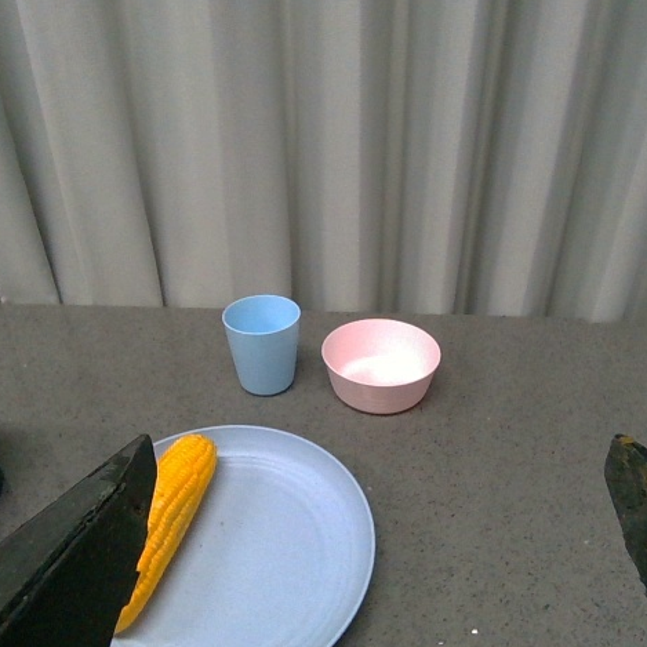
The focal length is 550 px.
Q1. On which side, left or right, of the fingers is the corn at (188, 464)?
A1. left

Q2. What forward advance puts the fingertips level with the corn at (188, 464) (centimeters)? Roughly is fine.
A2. 24 centimeters

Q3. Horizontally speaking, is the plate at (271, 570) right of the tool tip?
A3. no

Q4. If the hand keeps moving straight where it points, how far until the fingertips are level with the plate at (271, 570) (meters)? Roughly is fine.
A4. 0.17 meters

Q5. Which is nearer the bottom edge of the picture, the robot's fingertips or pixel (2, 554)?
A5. pixel (2, 554)

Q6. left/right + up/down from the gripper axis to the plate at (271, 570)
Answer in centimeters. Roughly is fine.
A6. 5 centimeters left, 28 centimeters down

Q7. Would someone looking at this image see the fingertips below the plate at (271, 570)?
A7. no

